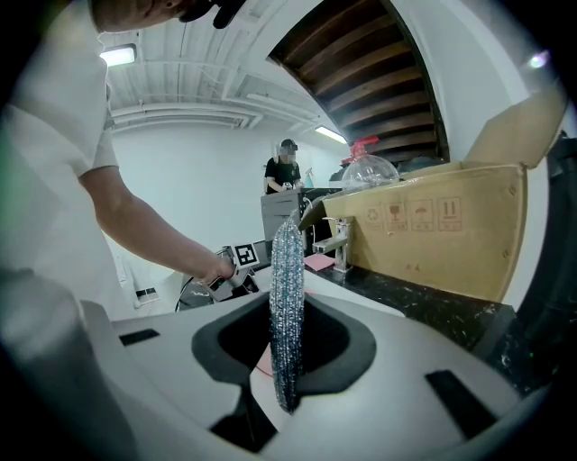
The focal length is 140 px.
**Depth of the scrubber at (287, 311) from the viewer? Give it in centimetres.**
7.6 centimetres

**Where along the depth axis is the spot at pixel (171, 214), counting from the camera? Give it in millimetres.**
1638 millimetres

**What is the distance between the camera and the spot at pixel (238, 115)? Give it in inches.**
70.1 inches

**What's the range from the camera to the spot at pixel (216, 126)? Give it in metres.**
1.862 metres

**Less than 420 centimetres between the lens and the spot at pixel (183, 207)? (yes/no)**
Yes

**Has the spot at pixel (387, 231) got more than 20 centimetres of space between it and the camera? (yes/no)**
Yes

